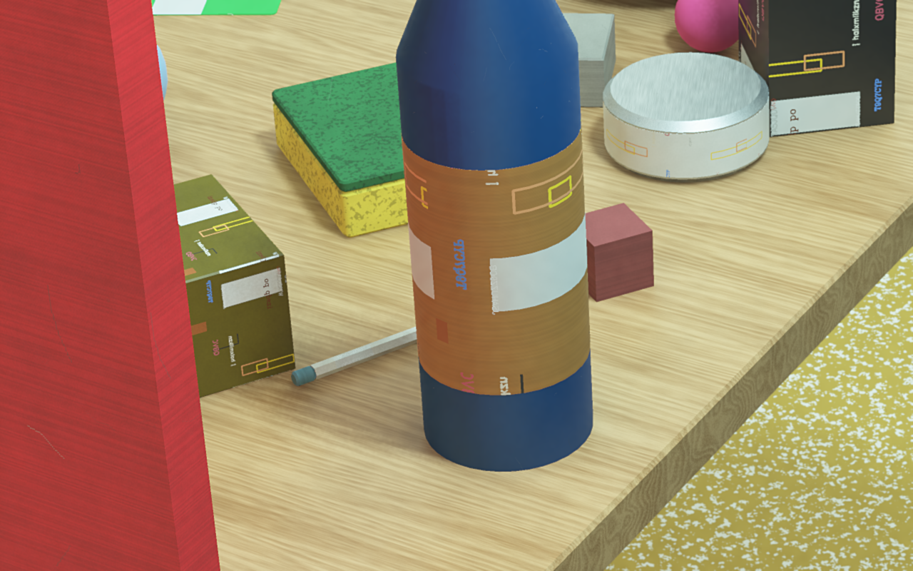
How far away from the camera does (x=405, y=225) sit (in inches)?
59.02

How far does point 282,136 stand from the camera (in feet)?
5.128

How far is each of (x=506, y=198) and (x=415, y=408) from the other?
0.504 ft

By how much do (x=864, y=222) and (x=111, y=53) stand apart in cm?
66.0

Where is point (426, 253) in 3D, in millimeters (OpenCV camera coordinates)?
(-13, -14, 1268)

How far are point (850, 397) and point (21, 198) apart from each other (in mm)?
1592

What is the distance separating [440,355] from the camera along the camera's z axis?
129.0cm

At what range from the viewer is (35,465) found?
1003mm

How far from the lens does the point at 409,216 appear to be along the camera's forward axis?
4.180 feet

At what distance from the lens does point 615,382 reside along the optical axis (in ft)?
4.475

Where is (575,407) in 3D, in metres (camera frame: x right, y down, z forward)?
(0.052, 0.053, 1.308)

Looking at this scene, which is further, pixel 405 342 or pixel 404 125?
pixel 405 342

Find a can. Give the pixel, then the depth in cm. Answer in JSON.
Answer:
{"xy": [686, 117], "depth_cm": 150.6}

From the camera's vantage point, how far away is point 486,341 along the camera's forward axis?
4.180 feet

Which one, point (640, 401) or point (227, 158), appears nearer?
point (640, 401)

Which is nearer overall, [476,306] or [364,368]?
[476,306]

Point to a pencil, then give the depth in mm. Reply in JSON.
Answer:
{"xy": [354, 357], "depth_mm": 1385}

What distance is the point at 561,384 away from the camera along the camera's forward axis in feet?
4.249

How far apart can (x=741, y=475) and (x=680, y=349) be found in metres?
1.007
